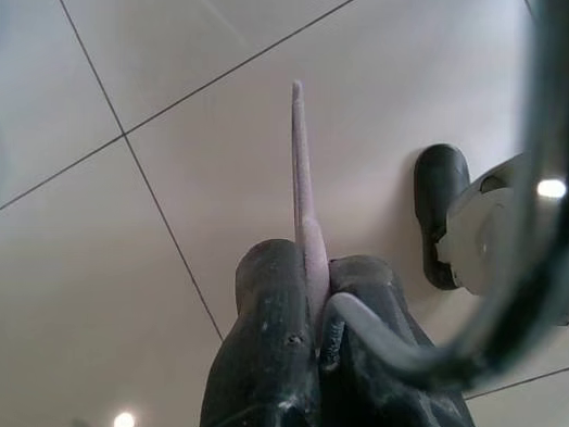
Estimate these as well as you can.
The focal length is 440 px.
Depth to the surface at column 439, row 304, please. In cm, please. 56.1 cm
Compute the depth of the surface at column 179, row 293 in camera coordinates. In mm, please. 655 mm
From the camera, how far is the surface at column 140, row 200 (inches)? 25.5 in
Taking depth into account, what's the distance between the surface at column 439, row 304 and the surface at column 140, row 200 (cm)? 44.0 cm
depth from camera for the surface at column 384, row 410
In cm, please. 6.0 cm
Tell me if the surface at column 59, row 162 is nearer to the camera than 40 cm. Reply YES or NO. NO
